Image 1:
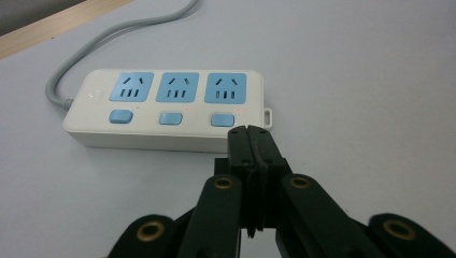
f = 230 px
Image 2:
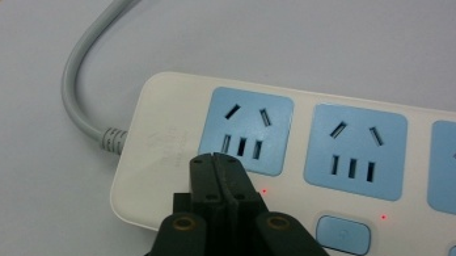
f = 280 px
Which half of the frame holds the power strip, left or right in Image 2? right
